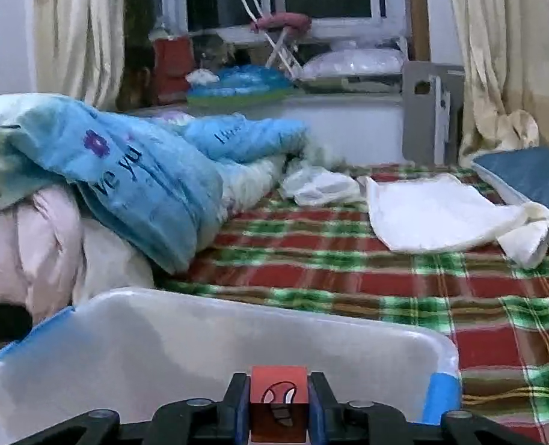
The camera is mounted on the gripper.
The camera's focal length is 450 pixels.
Who's closer to the camera, the point at (384, 231) or the point at (127, 51)?
Answer:
point at (384, 231)
What distance is there between the point at (384, 231) and the point at (377, 188)? [metres] Number only.
Answer:
0.22
in the picture how much farther away the point at (44, 33) is than the point at (487, 42)
[metres] Number only.
Answer:
0.46
How far is the point at (472, 349) from me, looking through this camera? [metres] Number only.
Answer:
0.46
